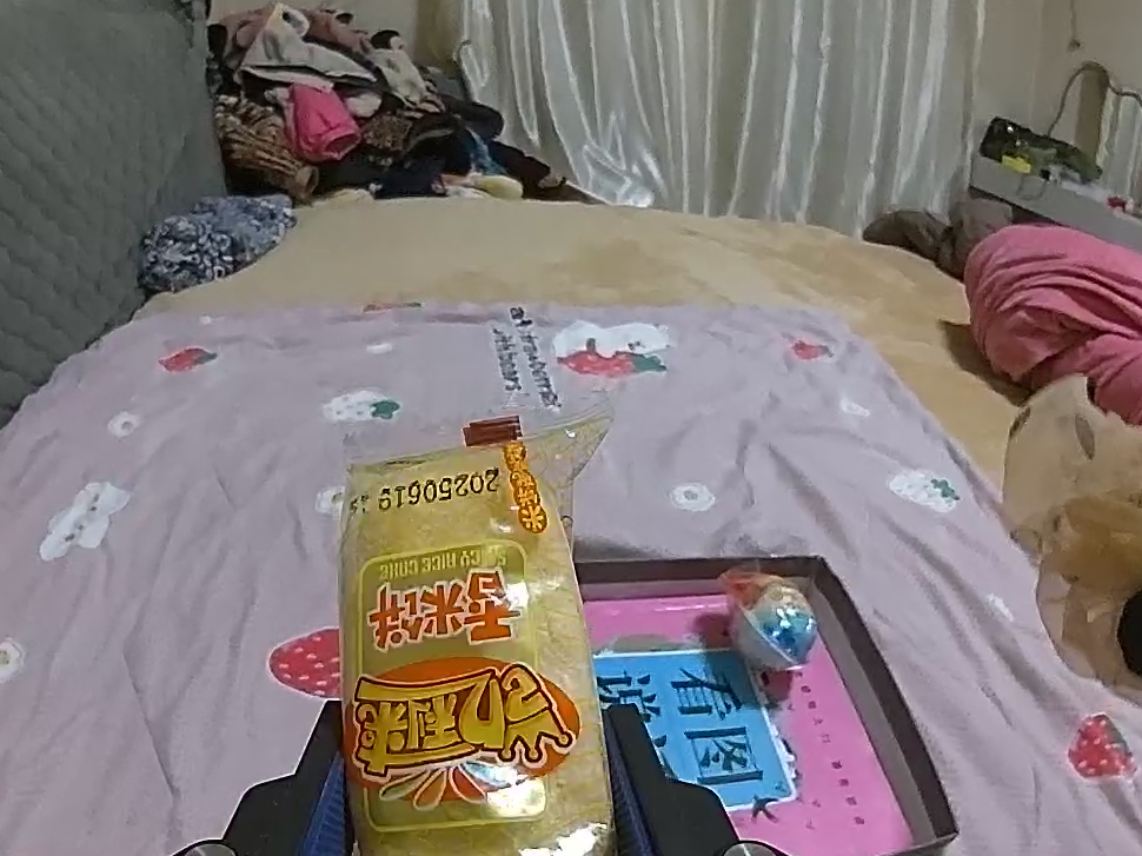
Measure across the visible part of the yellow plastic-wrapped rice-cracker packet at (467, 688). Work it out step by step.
Physical size: about 3.7 cm
Edge pixels: (344, 690), (593, 687)
Apparent size = sqrt((593 - 344)^2 + (690 - 687)^2) = 249 px
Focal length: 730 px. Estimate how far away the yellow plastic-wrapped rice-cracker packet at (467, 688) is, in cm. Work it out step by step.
Depth = focal length * physical size / apparent size = 730 * 3.7 / 249 = 10.8 cm
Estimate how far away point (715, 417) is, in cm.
66.1
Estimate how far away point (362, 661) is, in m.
0.108
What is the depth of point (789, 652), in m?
0.390
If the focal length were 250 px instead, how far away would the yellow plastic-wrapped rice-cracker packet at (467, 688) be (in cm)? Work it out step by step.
Depth = focal length * physical size / apparent size = 250 * 3.7 / 249 = 3.7 cm
